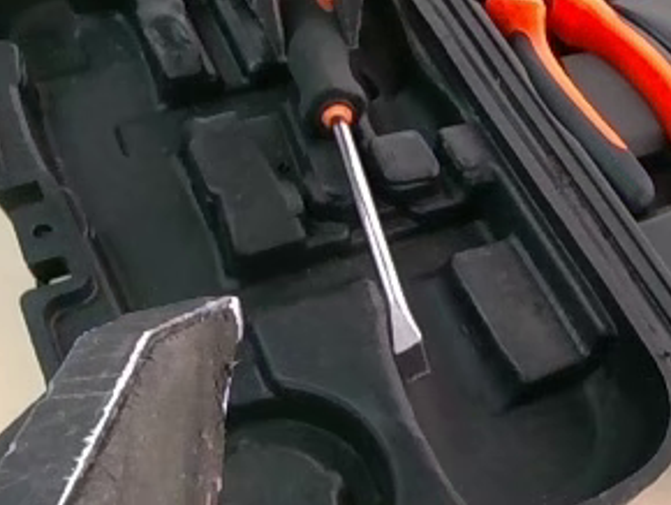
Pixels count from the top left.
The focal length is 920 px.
Operator: How far are the surface at (257, 56) and the screwdriver at (341, 128) from each other? Give it in m. Digits only.
Robot: 0.055
Operator: How far are the surface at (355, 5) and the surface at (382, 28) from each other? Give it in m. Digits only.
Robot: 0.028
Operator: How far are the surface at (153, 251) and the surface at (561, 5) from each other? Give it in m. Digits only.
Robot: 0.162
Operator: How far are the surface at (230, 184) and the surface at (382, 70) from each other? Give it in m. Digits only.
Robot: 0.071
